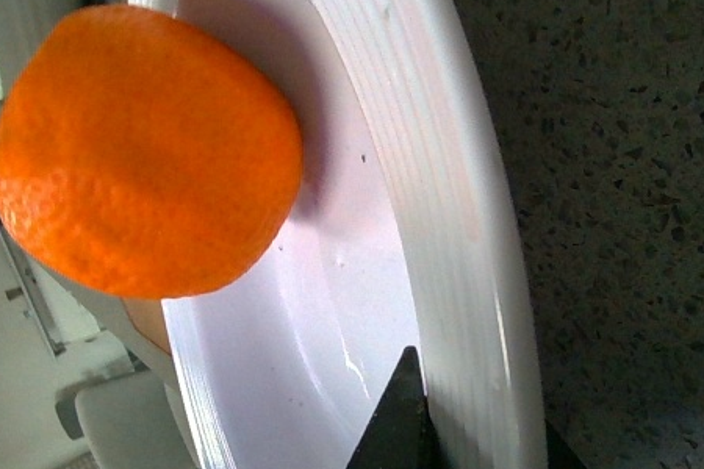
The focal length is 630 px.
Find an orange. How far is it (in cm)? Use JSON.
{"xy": [147, 150], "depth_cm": 12.9}
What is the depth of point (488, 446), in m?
0.07
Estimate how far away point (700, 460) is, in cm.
11.5
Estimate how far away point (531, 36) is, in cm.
10.9
